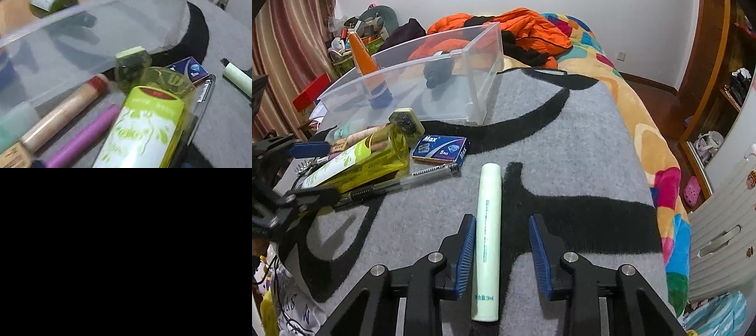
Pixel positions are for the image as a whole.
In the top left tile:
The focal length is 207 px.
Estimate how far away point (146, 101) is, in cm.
12.7
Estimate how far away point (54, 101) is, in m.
0.168
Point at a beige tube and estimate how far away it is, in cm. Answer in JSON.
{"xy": [61, 117], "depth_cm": 14.9}
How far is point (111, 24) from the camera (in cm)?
14.6
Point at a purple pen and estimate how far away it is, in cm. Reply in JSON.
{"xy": [81, 142], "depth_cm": 14.2}
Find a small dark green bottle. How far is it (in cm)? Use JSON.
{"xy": [53, 1], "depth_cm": 19.3}
